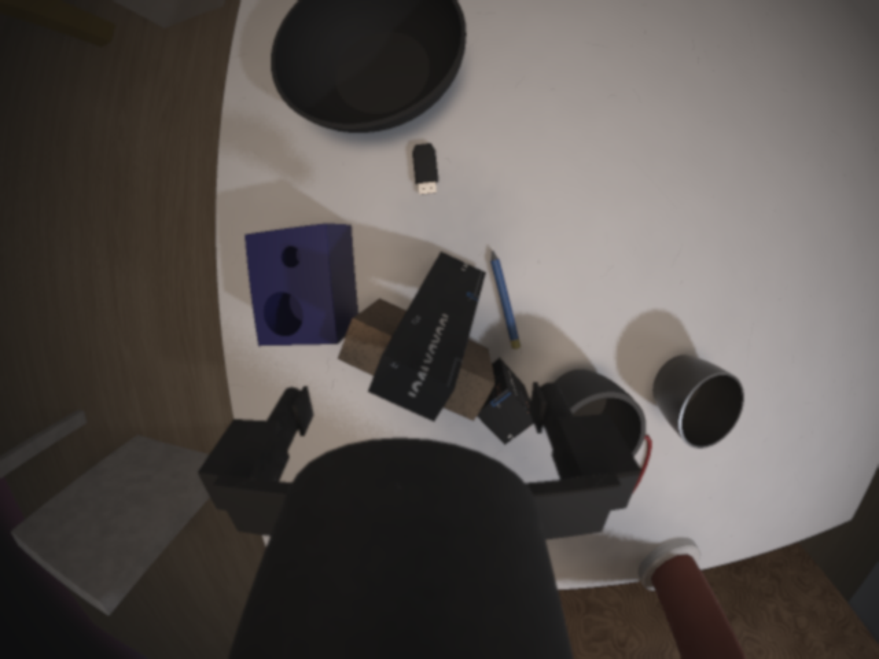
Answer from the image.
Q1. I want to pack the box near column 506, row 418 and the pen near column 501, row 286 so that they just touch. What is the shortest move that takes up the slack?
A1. Approx. 1.3 centimeters.

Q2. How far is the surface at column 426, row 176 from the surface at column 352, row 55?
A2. Approx. 13.9 centimeters.

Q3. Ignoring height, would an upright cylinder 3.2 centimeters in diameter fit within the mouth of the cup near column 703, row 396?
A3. Yes.

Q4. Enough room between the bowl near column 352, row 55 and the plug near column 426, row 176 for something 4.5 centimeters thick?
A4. No.

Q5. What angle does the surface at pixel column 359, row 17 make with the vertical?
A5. Approx. 35°.

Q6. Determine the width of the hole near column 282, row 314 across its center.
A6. Approx. 3.5 centimeters.

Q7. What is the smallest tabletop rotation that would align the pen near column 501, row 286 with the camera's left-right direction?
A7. Approx. 74°.

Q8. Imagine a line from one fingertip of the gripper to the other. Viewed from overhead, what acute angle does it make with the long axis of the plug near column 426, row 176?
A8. Approx. 86°.

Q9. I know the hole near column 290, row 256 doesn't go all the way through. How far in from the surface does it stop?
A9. Approx. 2.8 centimeters.

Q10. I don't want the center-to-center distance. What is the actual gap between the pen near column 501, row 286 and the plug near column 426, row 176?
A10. Approx. 6.4 centimeters.

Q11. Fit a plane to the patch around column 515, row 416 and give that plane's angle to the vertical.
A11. Approx. 90°.

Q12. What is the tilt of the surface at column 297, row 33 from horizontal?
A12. Approx. 78°.

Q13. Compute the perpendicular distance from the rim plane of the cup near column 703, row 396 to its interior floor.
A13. Approx. 6.6 centimeters.

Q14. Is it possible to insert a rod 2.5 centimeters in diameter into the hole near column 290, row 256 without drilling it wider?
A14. No.

